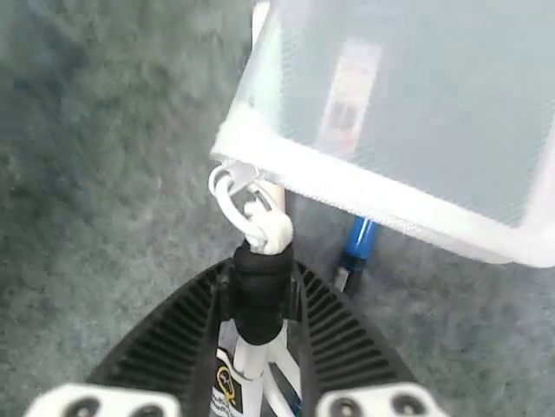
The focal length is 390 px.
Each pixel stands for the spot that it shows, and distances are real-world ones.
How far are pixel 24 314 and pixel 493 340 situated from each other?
0.210 m

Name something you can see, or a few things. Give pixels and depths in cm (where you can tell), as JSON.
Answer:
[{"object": "blue barrel", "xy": [358, 242], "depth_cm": 16.3}, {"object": "small white ring", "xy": [231, 193]}]

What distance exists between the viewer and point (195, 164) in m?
0.165

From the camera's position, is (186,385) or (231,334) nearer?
(186,385)

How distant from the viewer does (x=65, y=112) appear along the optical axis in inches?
6.26

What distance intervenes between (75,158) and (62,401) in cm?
11.6

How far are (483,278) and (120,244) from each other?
0.532 ft

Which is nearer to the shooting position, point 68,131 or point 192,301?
point 192,301

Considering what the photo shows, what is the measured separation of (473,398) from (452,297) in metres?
0.051

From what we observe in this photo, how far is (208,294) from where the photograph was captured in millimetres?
113

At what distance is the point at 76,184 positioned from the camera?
0.534 ft

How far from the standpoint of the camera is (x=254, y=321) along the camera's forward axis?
0.128 metres

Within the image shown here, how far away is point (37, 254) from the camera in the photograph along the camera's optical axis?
0.165m

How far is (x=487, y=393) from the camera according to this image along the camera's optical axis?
186 millimetres

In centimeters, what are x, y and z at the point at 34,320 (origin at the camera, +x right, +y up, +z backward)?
(-10.8, -4.8, -16.8)

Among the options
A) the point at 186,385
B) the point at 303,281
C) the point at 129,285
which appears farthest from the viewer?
the point at 129,285

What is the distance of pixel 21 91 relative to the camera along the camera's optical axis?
157 mm

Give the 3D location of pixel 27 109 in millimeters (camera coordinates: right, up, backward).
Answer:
(-104, 40, -158)
